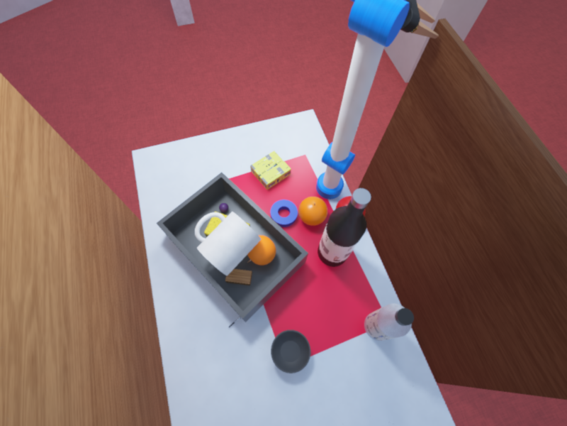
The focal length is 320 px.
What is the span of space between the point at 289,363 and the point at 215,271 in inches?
10.56

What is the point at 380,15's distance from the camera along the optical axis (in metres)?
0.41

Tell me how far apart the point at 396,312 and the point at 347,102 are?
0.39 m

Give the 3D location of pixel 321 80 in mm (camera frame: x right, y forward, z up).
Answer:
(253, 2150, 881)

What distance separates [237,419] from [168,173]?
624mm

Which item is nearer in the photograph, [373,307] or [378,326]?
[378,326]

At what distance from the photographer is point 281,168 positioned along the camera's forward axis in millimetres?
875

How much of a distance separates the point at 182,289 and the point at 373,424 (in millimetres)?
503

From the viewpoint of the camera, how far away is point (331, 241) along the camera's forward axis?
2.184 ft

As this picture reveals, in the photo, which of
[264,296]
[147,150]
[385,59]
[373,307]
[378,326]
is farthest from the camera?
[385,59]

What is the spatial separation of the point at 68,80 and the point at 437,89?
2240 mm

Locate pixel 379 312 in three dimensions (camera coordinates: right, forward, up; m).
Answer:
(0.191, 0.642, -0.198)

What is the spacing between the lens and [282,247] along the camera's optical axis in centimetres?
80.9

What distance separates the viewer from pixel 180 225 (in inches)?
32.29

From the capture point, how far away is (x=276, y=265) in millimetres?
790

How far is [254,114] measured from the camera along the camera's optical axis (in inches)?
79.35

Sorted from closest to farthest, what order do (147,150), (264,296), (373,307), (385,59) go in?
1. (264,296)
2. (373,307)
3. (147,150)
4. (385,59)

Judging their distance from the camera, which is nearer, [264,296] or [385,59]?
[264,296]

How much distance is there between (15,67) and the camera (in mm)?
2133

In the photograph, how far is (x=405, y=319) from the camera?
1.904 ft

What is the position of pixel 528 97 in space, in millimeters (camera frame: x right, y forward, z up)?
(1617, 2130, 761)

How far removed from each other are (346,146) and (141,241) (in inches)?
36.06

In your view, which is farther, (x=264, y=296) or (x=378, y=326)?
(x=264, y=296)
